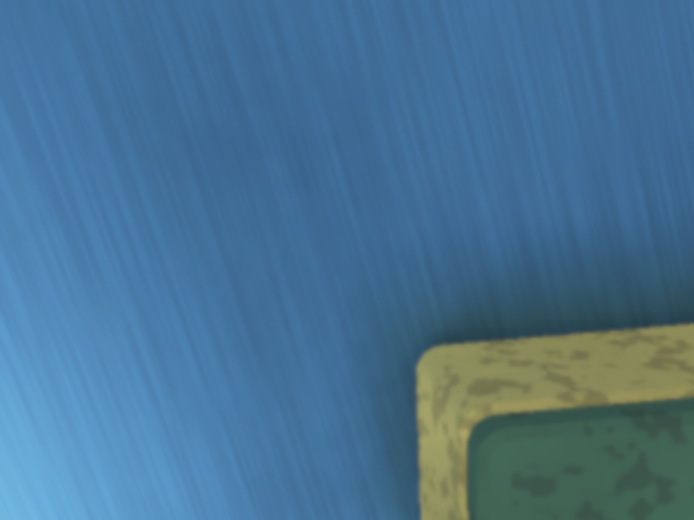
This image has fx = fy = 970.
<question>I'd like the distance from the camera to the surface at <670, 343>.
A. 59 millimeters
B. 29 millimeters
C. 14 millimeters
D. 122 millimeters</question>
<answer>D</answer>
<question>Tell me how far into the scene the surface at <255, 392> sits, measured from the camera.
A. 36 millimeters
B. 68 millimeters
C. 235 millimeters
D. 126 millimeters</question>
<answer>D</answer>
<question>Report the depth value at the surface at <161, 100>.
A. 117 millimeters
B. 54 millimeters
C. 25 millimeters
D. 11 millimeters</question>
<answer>A</answer>
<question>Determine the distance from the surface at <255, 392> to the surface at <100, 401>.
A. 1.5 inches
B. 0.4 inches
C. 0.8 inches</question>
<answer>C</answer>
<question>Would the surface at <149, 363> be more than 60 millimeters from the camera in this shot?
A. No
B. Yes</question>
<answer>B</answer>
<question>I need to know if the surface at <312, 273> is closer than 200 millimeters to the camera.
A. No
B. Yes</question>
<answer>B</answer>
